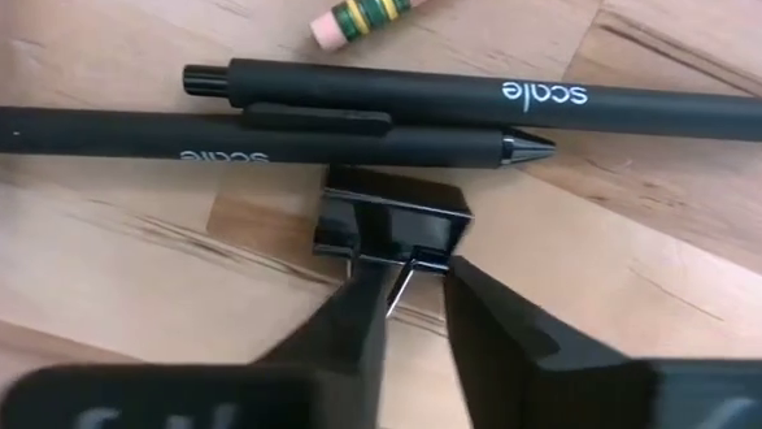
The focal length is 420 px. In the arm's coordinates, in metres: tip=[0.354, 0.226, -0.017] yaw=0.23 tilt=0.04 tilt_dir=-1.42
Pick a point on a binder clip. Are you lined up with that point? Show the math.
Binder clip: pixel (393, 220)
Where the gripper would land: (420, 272)
Gap right in the image ≈ -0.007 m
Gap up in the image ≈ 0.018 m
Image right, in the arm's axes = (cos(yaw), sin(yaw)) = (cos(0.23), sin(0.23)) = (0.974, 0.228)
Image up, in the arm's axes = (-sin(yaw), cos(yaw)) = (-0.228, 0.974)
Move = gap right × image right + gap up × image up = -0.007 × (0.974, 0.228) + 0.018 × (-0.228, 0.974) = (-0.011, 0.016) m
Goal = tip + move = (0.354, 0.226) + (-0.011, 0.016) = (0.343, 0.242) m
Distance to move = √((-0.011)² + 0.016²) = 0.019 m
Lined up (within 0.02 m)? 0.019 < 0.02, so yes
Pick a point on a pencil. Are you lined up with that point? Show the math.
Pencil: pixel (378, 8)
Where the gripper would land: (420, 272)
Gap right in the image ≈ -0.011 m
Gap up in the image ≈ 0.062 m
Image right, in the arm's axes = (cos(yaw), sin(yaw)) = (cos(0.23), sin(0.23)) = (0.974, 0.228)
Image up, in the arm's axes = (-sin(yaw), cos(yaw)) = (-0.228, 0.974)
Move = gap right × image right + gap up × image up = -0.011 × (0.974, 0.228) + 0.062 × (-0.228, 0.974) = (-0.025, 0.058) m
Goal = tip + move = (0.354, 0.226) + (-0.025, 0.058) = (0.329, 0.284) m
Distance to move = √((-0.025)² + 0.058²) = 0.063 m
Lined up (within 0.02 m)? 0.063 ≥ 0.02, so no
